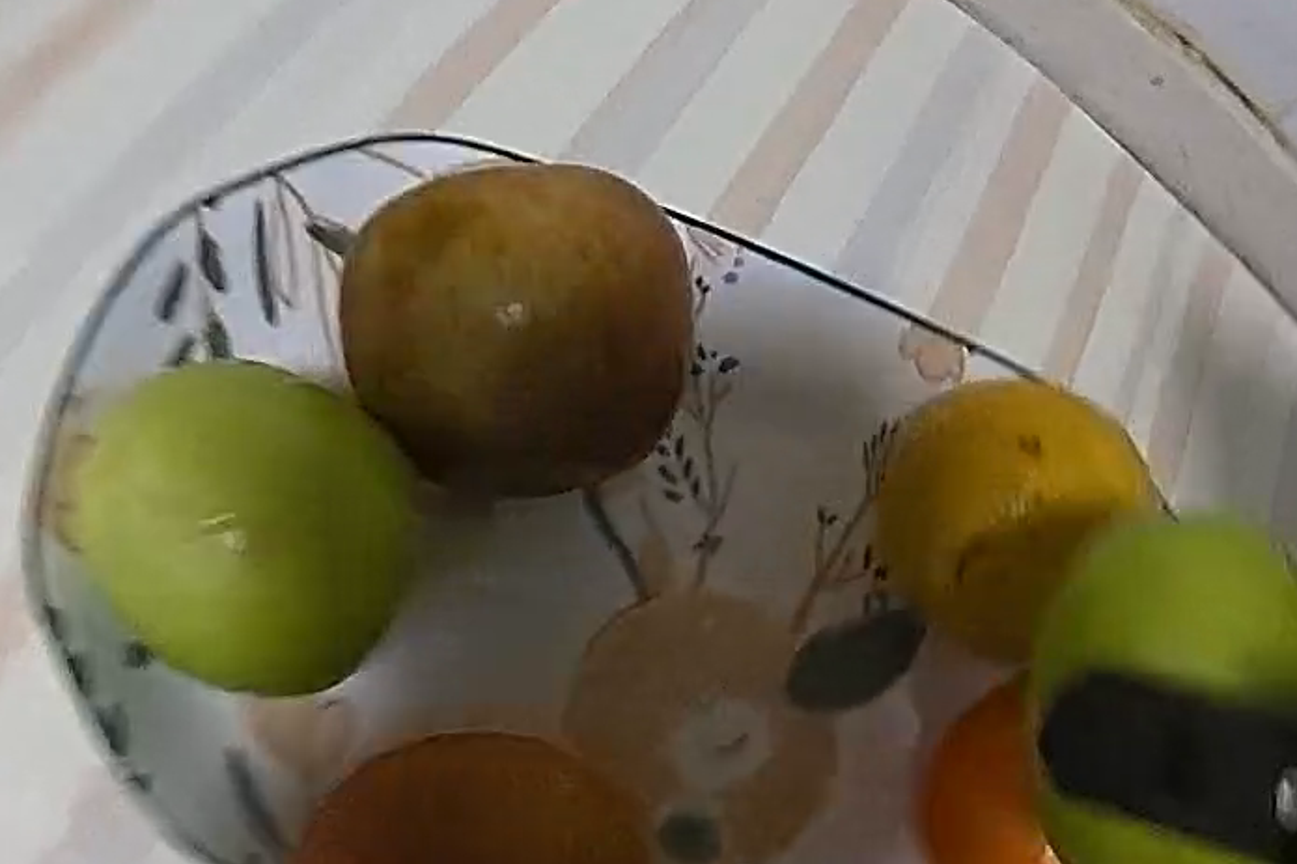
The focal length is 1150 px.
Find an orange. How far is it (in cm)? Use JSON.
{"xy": [984, 842], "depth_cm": 21.2}
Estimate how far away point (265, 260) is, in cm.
22.5
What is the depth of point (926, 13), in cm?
31.6
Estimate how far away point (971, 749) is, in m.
0.220
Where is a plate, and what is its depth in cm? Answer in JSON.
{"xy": [695, 622], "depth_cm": 24.4}
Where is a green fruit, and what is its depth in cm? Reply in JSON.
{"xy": [237, 504], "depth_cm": 17.1}
